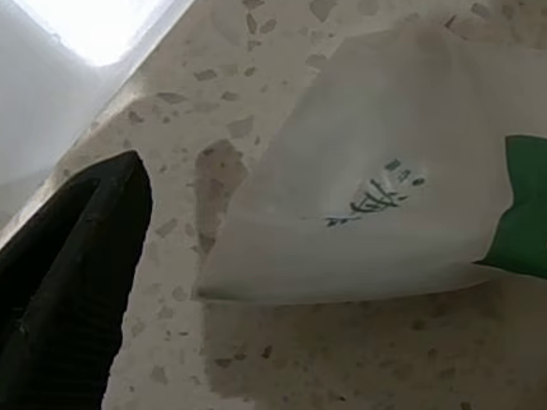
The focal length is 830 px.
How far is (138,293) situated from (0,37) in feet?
0.348

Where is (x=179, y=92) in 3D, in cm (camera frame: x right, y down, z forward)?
(-1.7, -2.1, 15.9)

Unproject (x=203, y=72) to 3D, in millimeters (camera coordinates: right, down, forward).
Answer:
(-12, -24, 157)

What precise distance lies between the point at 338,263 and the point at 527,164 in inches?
1.36

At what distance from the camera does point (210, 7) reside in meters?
0.153

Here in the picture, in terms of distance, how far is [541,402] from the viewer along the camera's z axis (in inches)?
6.99

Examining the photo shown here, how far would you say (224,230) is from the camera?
0.481 feet

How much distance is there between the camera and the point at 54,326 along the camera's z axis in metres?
0.098

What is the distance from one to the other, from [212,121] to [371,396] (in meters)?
0.069

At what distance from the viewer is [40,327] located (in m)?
0.096

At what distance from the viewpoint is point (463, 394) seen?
0.584ft

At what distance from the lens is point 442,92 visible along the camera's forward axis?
0.448ft

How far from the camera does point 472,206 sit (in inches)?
5.00

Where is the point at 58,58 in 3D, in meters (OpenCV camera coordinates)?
(-0.062, -0.043, 0.254)

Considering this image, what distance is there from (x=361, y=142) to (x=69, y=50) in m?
0.145

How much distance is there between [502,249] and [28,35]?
0.175 meters

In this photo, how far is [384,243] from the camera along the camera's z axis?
13.2 cm
